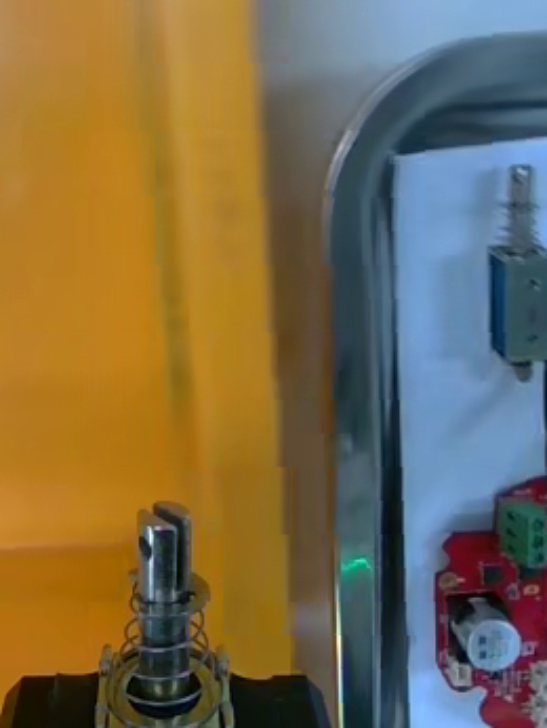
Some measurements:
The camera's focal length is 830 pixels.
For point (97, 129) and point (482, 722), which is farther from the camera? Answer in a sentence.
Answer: When point (97, 129) and point (482, 722) are compared by camera distance, the farther is point (482, 722).
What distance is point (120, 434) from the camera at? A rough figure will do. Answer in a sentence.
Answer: As far as I can tell, point (120, 434) is 9 inches from the camera.
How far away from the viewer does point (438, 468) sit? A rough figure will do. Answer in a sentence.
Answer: From the viewpoint of this photo, point (438, 468) is 10 inches away.
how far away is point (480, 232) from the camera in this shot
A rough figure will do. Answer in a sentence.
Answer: From where the picture was taken, point (480, 232) is about 9 inches away.
